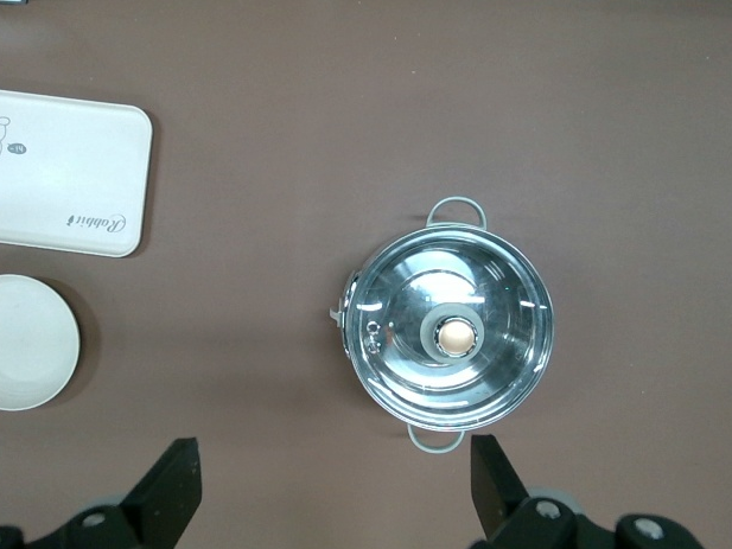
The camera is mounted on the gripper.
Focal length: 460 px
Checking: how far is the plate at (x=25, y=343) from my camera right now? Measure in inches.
Looks like 26.6 inches.

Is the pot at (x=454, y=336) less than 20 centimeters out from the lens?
No

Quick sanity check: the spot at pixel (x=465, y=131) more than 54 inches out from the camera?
No

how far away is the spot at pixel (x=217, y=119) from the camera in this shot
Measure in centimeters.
I'd estimate 66.7 centimeters.

